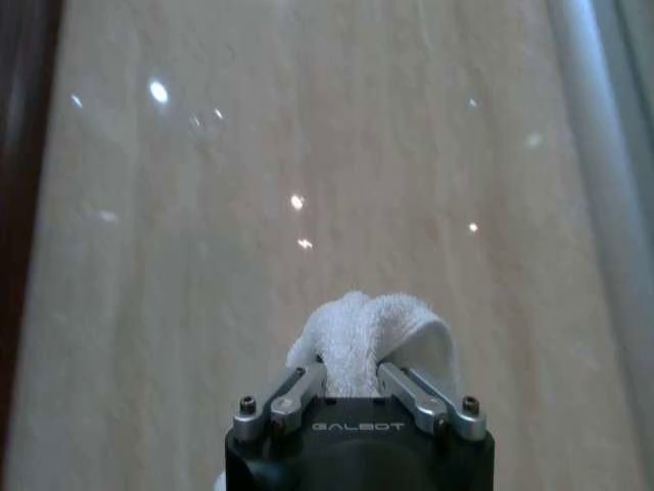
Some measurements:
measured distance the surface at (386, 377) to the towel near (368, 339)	21 mm
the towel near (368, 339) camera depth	178 mm
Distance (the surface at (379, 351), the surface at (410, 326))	20 mm
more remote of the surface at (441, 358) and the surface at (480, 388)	The surface at (480, 388)
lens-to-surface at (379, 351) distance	181 mm
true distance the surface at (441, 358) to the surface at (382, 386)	46 mm
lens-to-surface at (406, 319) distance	183 mm
